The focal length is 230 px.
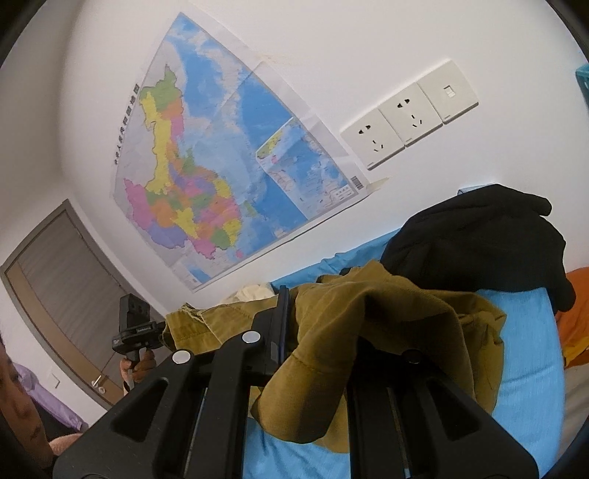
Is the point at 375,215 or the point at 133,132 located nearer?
the point at 375,215

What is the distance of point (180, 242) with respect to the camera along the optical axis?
0.787 metres

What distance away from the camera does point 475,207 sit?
11.84 inches

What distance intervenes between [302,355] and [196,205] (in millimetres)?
648

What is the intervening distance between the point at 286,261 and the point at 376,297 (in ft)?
1.849

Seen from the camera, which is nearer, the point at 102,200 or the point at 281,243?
the point at 281,243

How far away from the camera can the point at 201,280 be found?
906 mm

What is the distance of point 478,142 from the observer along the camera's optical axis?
279mm

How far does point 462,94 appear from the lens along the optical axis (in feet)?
0.803

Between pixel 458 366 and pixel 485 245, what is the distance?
0.890 feet

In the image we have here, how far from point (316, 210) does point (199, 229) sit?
1.326 ft

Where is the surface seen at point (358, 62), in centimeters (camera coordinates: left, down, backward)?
(-10.7, -29.3, -28.8)

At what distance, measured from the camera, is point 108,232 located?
44.11 inches

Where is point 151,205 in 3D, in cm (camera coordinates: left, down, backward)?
(52.2, -12.2, -71.6)

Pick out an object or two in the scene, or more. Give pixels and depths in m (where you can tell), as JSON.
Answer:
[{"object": "orange cloth", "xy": [578, 313]}, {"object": "black garment", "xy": [478, 235], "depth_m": 0.268}]

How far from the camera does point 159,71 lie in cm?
38.4

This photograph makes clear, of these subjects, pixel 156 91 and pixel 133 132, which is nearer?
pixel 156 91

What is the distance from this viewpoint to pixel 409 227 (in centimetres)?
38.8
